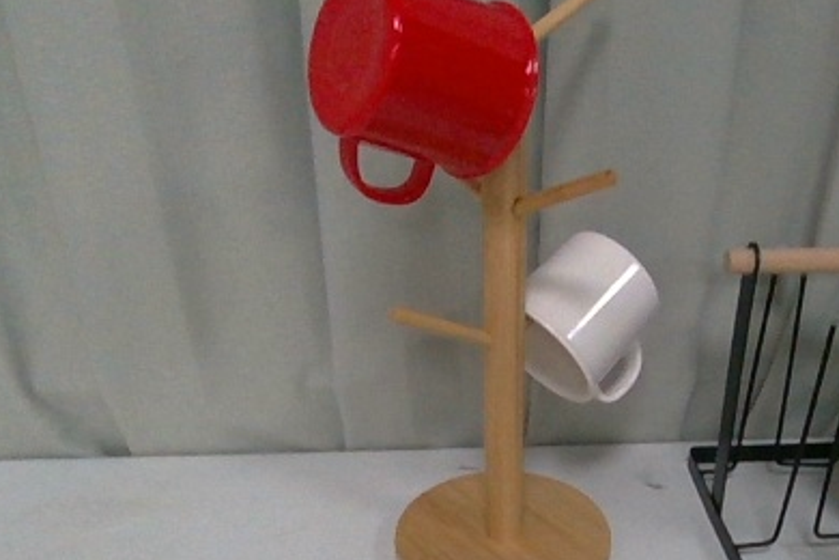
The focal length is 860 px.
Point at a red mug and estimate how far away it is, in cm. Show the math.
Pixel: (422, 67)
Edge pixels: (310, 60), (526, 127)
Size in pixels = √((526 − 310)² + (127 − 60)²) = 226 px
Real size ≈ 9.0 cm
Depth = focal length × real size ÷ size in pixels = 860 × 9.0 ÷ 226 = 34.2 cm
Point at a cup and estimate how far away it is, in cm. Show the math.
Pixel: (590, 298)
Edge pixels: (566, 397), (606, 238)
Size in pixels = √((606 − 566)² + (397 − 238)²) = 164 px
Real size ≈ 8.9 cm
Depth = focal length × real size ÷ size in pixels = 860 × 8.9 ÷ 164 = 46.7 cm
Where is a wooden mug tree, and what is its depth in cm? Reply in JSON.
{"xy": [504, 541], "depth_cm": 49.5}
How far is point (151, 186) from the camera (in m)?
0.458
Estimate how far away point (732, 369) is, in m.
0.485
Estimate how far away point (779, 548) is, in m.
0.513
